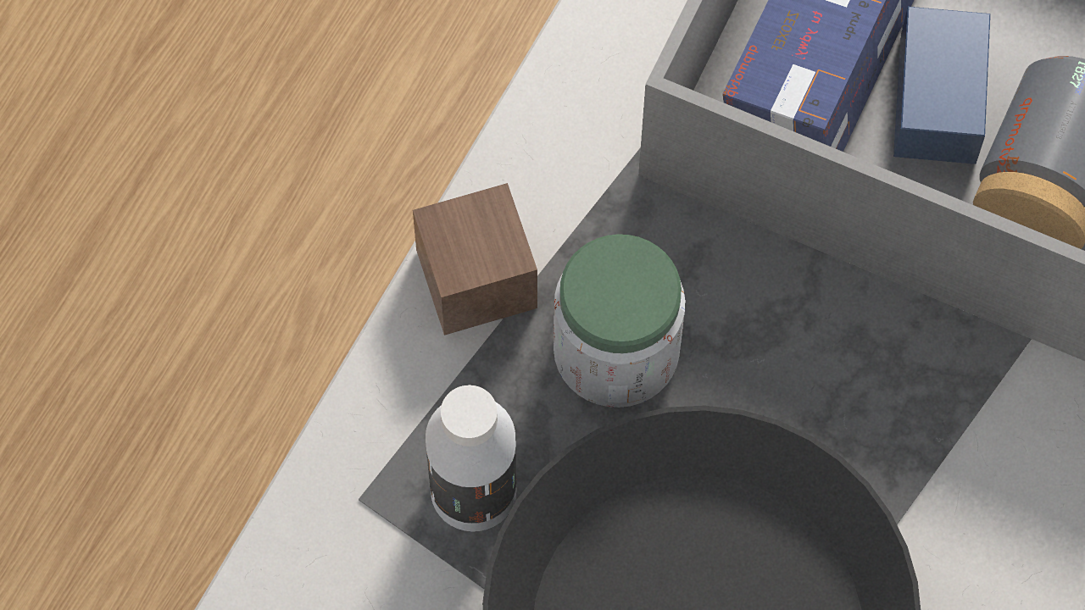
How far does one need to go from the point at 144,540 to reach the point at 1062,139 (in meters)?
1.103

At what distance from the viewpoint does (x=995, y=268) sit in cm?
164.9

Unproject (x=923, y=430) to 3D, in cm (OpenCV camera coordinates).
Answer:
(22.0, 7.3, 168.8)

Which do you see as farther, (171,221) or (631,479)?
(171,221)

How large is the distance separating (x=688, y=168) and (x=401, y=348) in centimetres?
19.8

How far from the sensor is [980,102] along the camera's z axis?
5.650ft

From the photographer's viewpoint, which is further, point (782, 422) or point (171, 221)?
point (171, 221)

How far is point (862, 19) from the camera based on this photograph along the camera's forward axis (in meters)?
1.701

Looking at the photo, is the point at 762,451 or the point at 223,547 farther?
the point at 223,547

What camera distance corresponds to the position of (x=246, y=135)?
267.1 cm

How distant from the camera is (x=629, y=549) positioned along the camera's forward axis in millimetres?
1656

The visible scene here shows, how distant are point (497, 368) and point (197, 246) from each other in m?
0.973

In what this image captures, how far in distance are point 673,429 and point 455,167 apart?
1.038 m

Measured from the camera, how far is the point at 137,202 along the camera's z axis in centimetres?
264.5

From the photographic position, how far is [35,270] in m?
2.619

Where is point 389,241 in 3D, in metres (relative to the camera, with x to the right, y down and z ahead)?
(-0.138, -0.058, 2.631)

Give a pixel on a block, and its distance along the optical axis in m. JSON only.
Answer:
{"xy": [475, 258], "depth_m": 1.667}

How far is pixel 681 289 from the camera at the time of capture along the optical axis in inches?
64.52
